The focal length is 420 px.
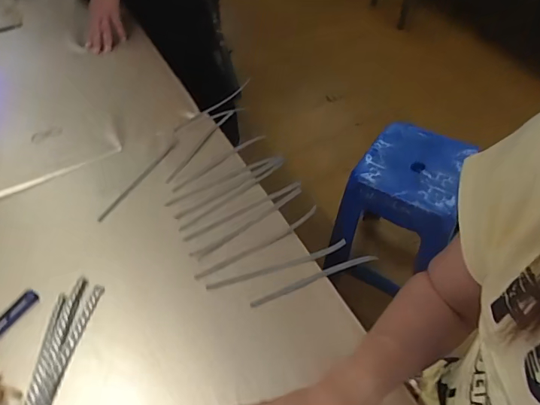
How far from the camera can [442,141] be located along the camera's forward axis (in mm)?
1016

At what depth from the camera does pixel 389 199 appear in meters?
0.968

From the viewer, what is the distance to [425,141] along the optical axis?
1.030 metres

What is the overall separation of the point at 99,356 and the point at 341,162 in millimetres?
1333

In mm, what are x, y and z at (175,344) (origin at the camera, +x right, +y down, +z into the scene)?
(-110, 165, 490)

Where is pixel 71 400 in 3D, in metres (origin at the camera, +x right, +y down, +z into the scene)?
(-0.216, 0.216, 0.459)

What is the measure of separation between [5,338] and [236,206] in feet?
1.092

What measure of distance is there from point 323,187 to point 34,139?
3.695 ft

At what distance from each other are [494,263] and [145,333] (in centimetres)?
39.0

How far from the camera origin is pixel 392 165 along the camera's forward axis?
101.5 cm

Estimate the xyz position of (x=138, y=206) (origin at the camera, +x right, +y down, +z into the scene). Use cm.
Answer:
(-19.3, 0.6, 61.8)

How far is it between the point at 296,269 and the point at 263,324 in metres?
0.083

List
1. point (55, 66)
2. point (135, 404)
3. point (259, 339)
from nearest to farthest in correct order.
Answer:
1. point (135, 404)
2. point (259, 339)
3. point (55, 66)

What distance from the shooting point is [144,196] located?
2.068 ft

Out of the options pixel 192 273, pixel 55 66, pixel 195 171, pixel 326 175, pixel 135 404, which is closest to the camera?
pixel 135 404

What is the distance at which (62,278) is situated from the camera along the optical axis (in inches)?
21.87

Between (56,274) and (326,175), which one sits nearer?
(56,274)

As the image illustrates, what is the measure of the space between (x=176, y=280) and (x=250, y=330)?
0.395 ft

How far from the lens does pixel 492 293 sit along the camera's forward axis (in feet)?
0.904

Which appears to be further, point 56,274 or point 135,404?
point 56,274

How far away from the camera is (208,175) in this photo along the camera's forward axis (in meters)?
0.660

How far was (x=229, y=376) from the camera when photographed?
471 mm

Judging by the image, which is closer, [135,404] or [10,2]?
[135,404]
